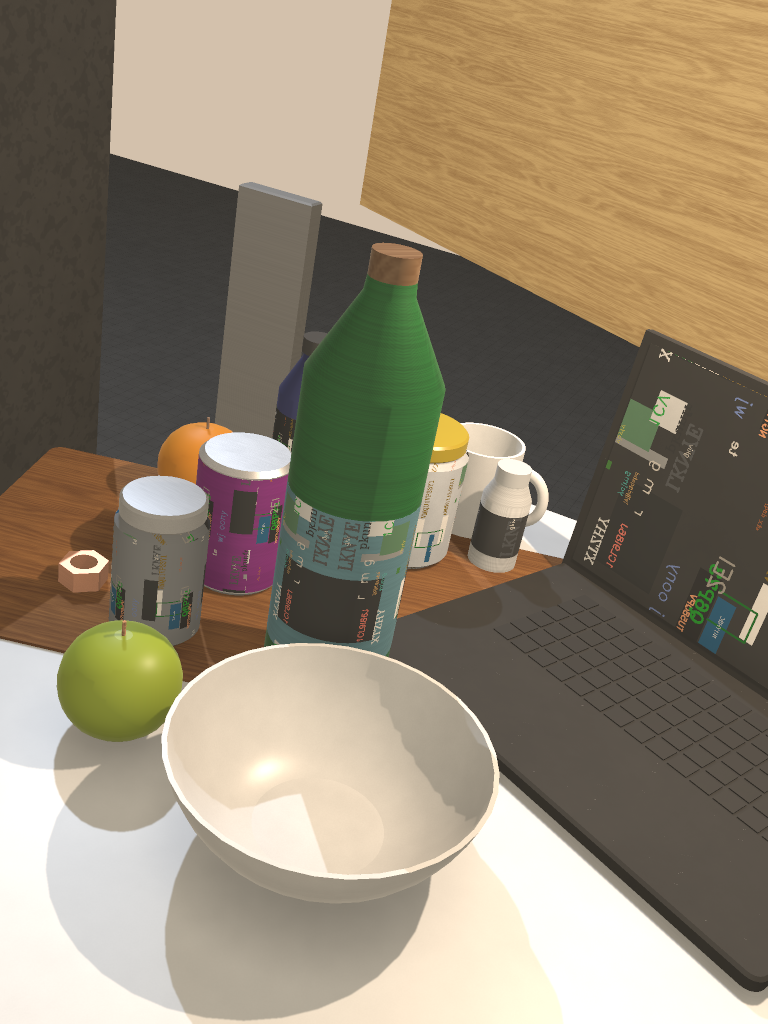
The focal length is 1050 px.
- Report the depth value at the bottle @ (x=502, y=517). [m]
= 0.897
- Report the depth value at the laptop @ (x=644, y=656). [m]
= 0.824
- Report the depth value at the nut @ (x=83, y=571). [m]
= 0.787
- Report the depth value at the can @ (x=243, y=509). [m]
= 0.783
